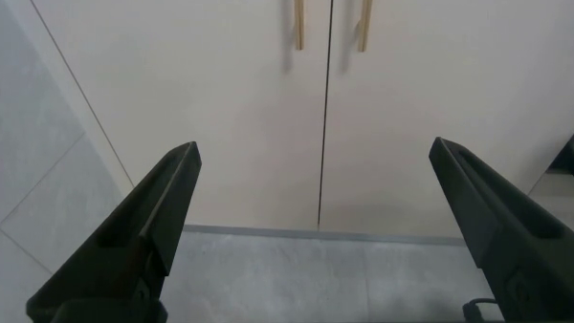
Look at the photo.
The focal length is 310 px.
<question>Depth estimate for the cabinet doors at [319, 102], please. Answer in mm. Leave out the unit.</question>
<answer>476</answer>
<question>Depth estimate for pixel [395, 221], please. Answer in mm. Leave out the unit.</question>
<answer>663</answer>
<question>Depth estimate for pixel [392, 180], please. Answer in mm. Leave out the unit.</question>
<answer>578</answer>
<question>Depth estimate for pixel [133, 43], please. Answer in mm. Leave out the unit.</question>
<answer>428</answer>
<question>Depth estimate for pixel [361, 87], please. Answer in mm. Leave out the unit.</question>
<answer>453</answer>
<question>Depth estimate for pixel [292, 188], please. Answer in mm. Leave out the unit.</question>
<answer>611</answer>
